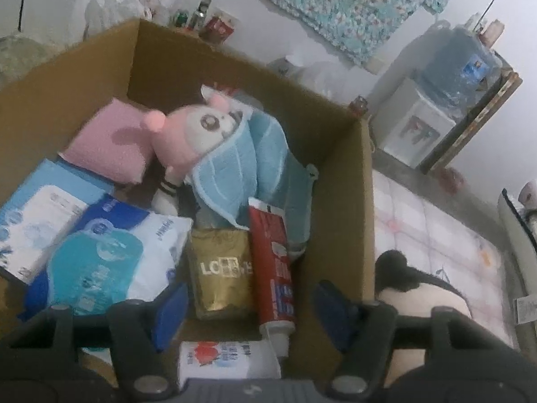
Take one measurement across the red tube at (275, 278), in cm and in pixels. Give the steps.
Physical span ≈ 3.1 cm
Opposite edges: (253, 280), (291, 277)
Apparent span = sqrt((291 - 253)^2 + (280 - 277)^2) = 38 px
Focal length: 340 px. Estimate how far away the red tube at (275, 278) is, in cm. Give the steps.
Distance from the camera = focal length * physical span / apparent span = 340 * 3.1 / 38 = 27.7 cm
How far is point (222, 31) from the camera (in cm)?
149.9
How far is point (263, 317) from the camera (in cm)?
24.7
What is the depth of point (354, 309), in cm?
9.7
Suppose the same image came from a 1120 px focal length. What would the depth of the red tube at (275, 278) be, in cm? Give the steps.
Distance from the camera = focal length * physical span / apparent span = 1120 * 3.1 / 38 = 91.4 cm
